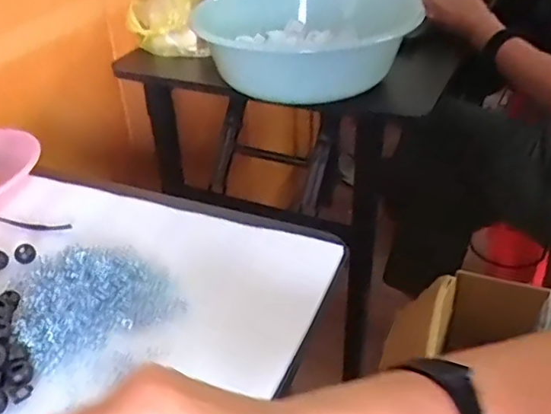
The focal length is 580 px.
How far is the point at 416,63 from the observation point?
3.038ft

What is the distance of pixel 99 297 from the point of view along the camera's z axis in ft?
1.432

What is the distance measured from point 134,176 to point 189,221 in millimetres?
495

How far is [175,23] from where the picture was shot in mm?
827

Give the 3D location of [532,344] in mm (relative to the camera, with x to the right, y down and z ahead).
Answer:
(151, 81, 357)

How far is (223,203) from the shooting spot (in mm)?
987

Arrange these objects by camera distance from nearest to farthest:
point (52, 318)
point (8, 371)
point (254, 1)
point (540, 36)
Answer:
point (8, 371) < point (52, 318) < point (254, 1) < point (540, 36)

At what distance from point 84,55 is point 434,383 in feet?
2.303

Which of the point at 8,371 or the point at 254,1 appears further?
the point at 254,1

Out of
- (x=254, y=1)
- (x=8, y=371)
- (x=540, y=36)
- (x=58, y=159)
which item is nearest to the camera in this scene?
(x=8, y=371)

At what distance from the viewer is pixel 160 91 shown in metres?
0.883

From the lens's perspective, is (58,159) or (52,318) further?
(58,159)

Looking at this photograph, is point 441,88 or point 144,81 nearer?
point 144,81

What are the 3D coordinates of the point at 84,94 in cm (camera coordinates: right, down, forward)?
(-28.9, -17.0, 85.8)

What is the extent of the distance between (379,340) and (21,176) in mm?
955

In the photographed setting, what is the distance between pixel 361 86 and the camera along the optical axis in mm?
753

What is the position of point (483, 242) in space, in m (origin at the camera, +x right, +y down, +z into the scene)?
(0.400, 0.068, 1.159)

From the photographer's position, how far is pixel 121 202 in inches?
21.51

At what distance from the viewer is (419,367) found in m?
0.321

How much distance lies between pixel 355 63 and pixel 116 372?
0.463 m

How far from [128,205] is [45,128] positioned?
1.308 feet

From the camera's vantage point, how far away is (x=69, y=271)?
45.4 centimetres

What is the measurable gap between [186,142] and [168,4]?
0.555 m
